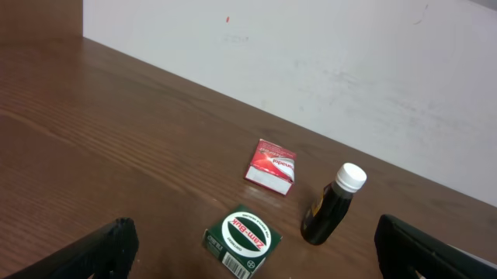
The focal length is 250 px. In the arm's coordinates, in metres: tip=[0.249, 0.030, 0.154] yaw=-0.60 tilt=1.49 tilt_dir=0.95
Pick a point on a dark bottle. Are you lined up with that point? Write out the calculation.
Dark bottle: at (327, 212)
Going straight down, the gripper lands: below the image
Gap right in the image ≈ 0.136 m
Gap up in the image ≈ 0.147 m
Image right, in the arm's axes = (cos(yaw), sin(yaw)) = (cos(-0.60), sin(-0.60)) = (0.825, -0.565)
Image up, in the arm's axes = (-sin(yaw), cos(yaw)) = (0.565, 0.825)
Move = gap right · image right + gap up · image up = 0.136 · (0.825, -0.565) + 0.147 · (0.565, 0.825) = (0.195, 0.044) m
Goal = tip + move = (0.249, 0.030) + (0.195, 0.044) = (0.444, 0.074) m
Distance to move = √(0.195² + 0.044²) = 0.200 m
Lined up (within 0.02 m)? 0.200 ≥ 0.02, so no
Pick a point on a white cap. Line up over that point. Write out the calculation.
White cap: at (351, 174)
Going straight down, the gripper lands: below the image
Gap right in the image ≈ 0.137 m
Gap up in the image ≈ 0.154 m
Image right, in the arm's axes = (cos(yaw), sin(yaw)) = (cos(-0.60), sin(-0.60)) = (0.825, -0.565)
Image up, in the arm's axes = (-sin(yaw), cos(yaw)) = (0.565, 0.825)
Move = gap right · image right + gap up · image up = 0.137 · (0.825, -0.565) + 0.154 · (0.565, 0.825) = (0.200, 0.050) m
Goal = tip + move = (0.249, 0.030) + (0.200, 0.050) = (0.449, 0.080) m
Distance to move = √(0.200² + 0.050²) = 0.206 m
Lined up to begin with (within 0.02 m)? 0.206 ≥ 0.02, so no
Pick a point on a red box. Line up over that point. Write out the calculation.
Red box: at (272, 167)
Going straight down, the gripper lands: below the image
Gap right in the image ≈ 0.080 m
Gap up in the image ≈ 0.234 m
Image right, in the arm's axes = (cos(yaw), sin(yaw)) = (cos(-0.60), sin(-0.60)) = (0.825, -0.565)
Image up, in the arm's axes = (-sin(yaw), cos(yaw)) = (0.565, 0.825)
Move = gap right · image right + gap up · image up = 0.080 · (0.825, -0.565) + 0.234 · (0.565, 0.825) = (0.198, 0.148) m
Goal = tip + move = (0.249, 0.030) + (0.198, 0.148) = (0.447, 0.178) m
Distance to move = √(0.198² + 0.148²) = 0.247 m
Lined up to begin with (within 0.02 m)? 0.247 ≥ 0.02, so no
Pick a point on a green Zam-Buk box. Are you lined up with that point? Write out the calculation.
Green Zam-Buk box: at (241, 239)
Going straight down, the gripper lands: below the image
Gap right in the image ≈ 0.040 m
Gap up in the image ≈ 0.103 m
Image right, in the arm's axes = (cos(yaw), sin(yaw)) = (cos(-0.60), sin(-0.60)) = (0.825, -0.565)
Image up, in the arm's axes = (-sin(yaw), cos(yaw)) = (0.565, 0.825)
Move = gap right · image right + gap up · image up = 0.040 · (0.825, -0.565) + 0.103 · (0.565, 0.825) = (0.091, 0.062) m
Goal = tip + move = (0.249, 0.030) + (0.091, 0.062) = (0.340, 0.092) m
Distance to move = √(0.091² + 0.062²) = 0.110 m
Lined up (within 0.02 m)? 0.110 ≥ 0.02, so no
